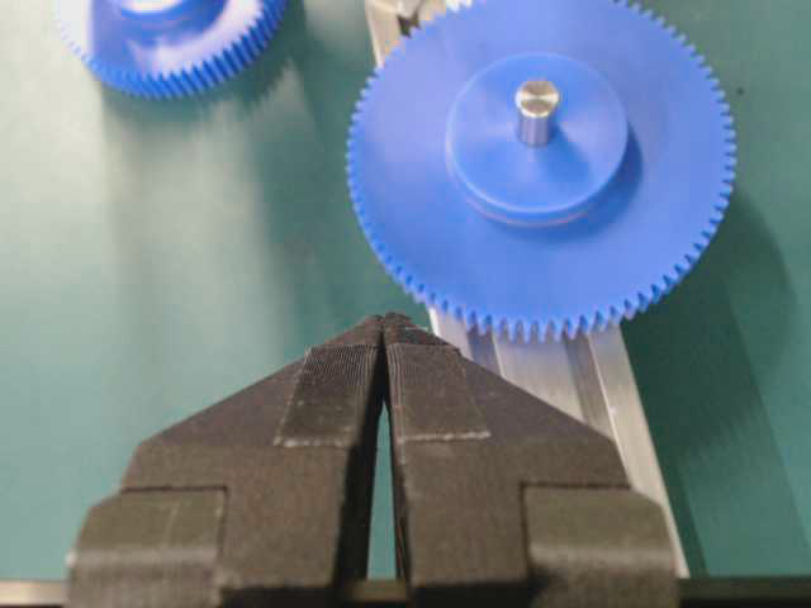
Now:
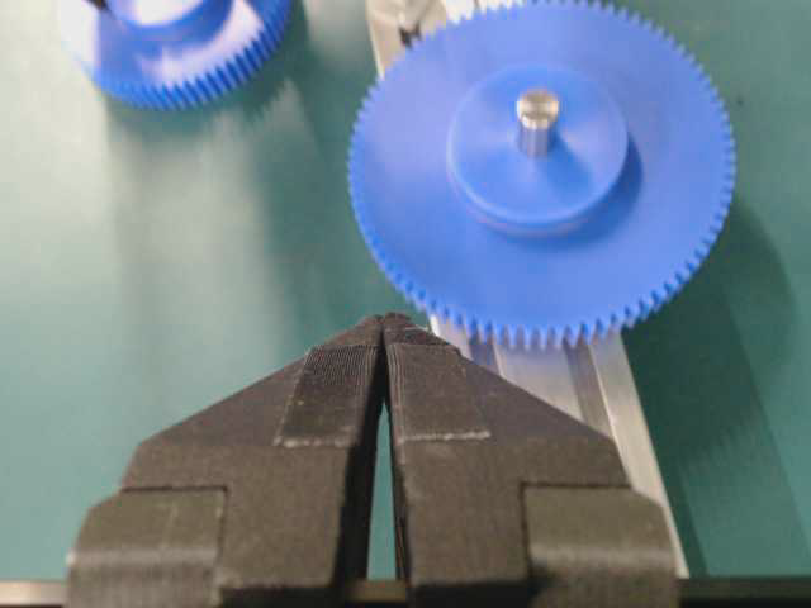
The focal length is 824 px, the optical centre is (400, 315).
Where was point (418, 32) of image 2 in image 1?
[417, 20]
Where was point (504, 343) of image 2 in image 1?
[504, 336]
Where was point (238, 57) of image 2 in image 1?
[235, 45]
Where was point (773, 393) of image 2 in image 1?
[772, 384]
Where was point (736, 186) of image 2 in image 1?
[736, 177]
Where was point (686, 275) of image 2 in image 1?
[685, 267]
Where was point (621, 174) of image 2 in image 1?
[621, 164]
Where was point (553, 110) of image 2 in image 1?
[552, 100]
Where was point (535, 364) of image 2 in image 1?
[534, 355]
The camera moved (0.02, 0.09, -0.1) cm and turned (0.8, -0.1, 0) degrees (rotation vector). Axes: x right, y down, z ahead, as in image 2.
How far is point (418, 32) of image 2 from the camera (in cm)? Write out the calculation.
In image 1: (417, 20)
Lens distortion: small
With the camera's turn undone = (417, 20) rotated by (-0.8, 0.1, 0) degrees = (418, 33)
Shift in y = 33 - 32 = 1 px, too small to triangulate
Depth by eye ≈ 30.8 cm
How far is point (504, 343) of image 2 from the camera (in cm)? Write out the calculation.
In image 1: (504, 336)
Lens distortion: small
With the camera's turn undone = (504, 336) rotated by (-0.8, 0.1, 0) degrees = (506, 348)
Shift in y = 348 - 343 = 5 px, too small to triangulate
Depth by eye ≈ 26.2 cm
